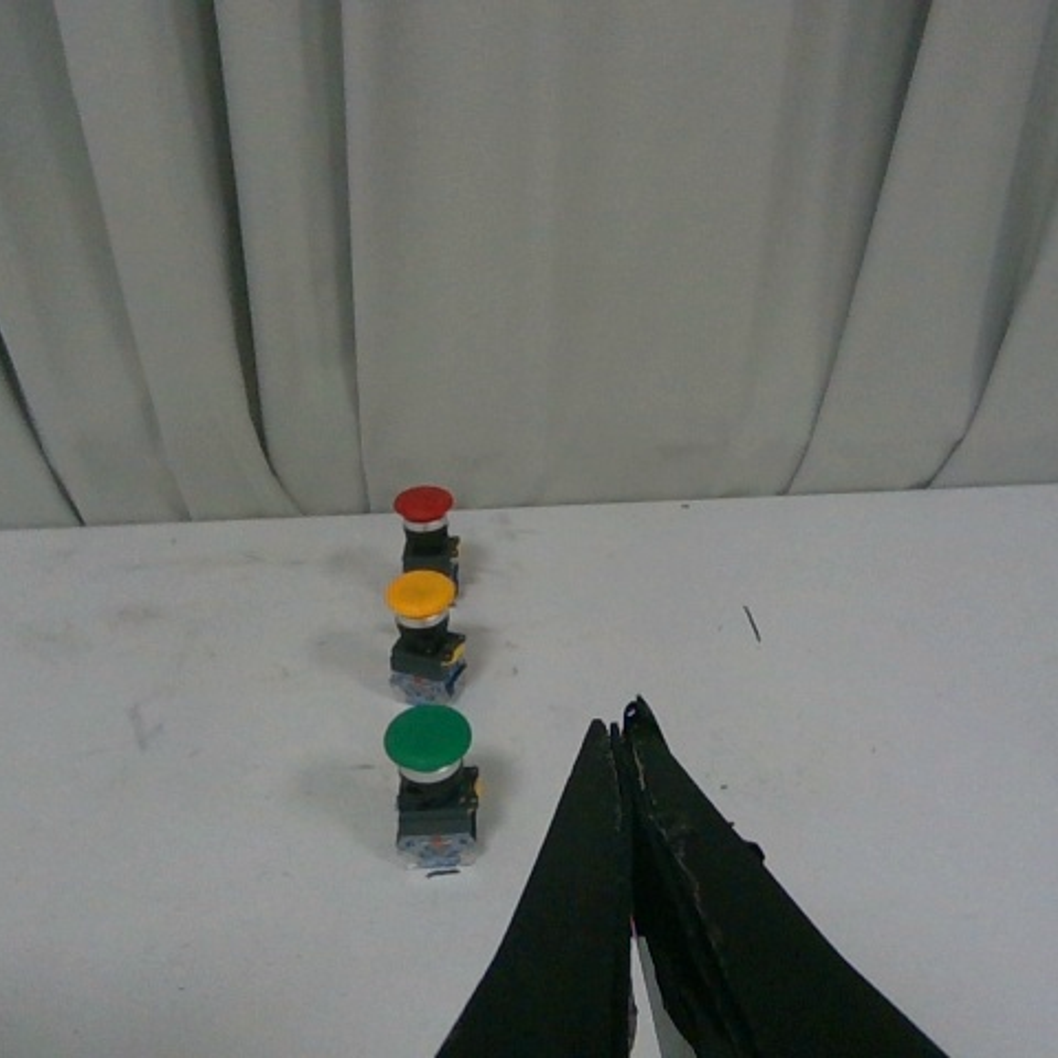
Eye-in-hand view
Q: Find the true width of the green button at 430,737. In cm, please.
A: 3.8 cm
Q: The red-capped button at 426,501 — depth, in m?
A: 0.566 m
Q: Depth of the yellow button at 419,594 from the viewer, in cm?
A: 47.5 cm
